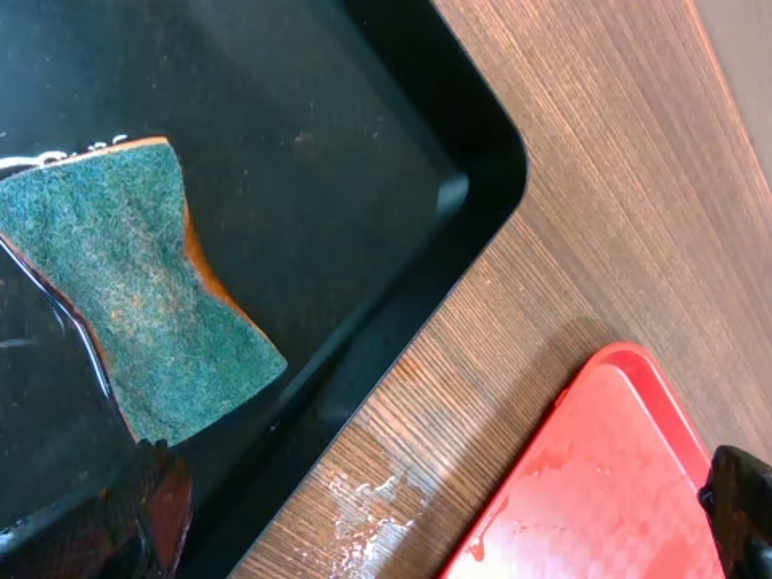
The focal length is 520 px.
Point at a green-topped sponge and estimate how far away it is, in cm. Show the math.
Position in the image: (134, 290)
Endpoints: (61, 161), (228, 412)
Span in the image = sqrt((228 - 61)^2 + (412 - 161)^2) = 301 px
Physical span ≈ 8.7 cm
Depth = focal length * physical span / span in the image = 520 * 8.7 / 301 = 15.0 cm
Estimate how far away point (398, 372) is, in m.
0.24
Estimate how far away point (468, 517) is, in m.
0.27
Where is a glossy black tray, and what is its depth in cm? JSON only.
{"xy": [381, 145], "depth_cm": 23.2}
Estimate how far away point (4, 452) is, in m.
0.16
